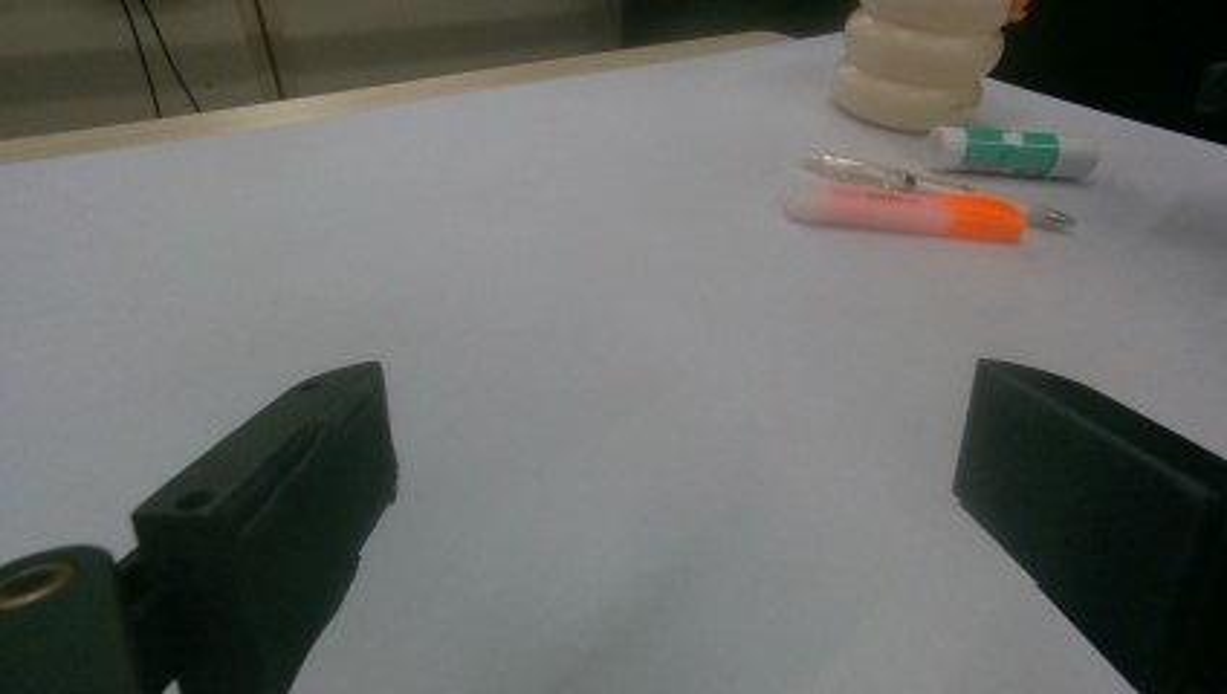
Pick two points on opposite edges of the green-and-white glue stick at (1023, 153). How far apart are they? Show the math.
True span ≈ 10.1 cm
Opposite edges: (926, 147), (1097, 159)
Span in pixels = √((1097 − 926)² + (159 − 147)²) = 171 px
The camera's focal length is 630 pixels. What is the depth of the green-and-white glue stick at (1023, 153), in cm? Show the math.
Distance from the camera = focal length × true span / span in pixels = 630 × 10.1 / 171 = 37.2 cm
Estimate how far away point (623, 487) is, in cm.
19.1
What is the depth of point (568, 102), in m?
0.426
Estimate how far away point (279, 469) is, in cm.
6.8
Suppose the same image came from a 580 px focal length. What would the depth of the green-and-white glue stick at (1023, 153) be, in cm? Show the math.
Distance from the camera = focal length × true span / span in pixels = 580 × 10.1 / 171 = 34.3 cm
